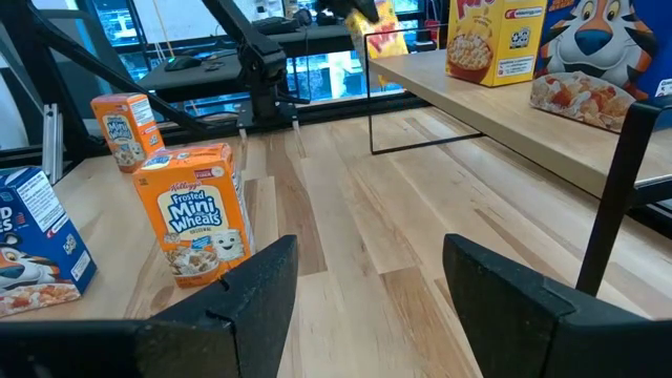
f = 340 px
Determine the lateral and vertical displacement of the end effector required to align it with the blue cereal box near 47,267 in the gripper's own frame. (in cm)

Left 27cm, then down 11cm.

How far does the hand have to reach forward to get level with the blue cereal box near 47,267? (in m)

Approximately 0.16m.

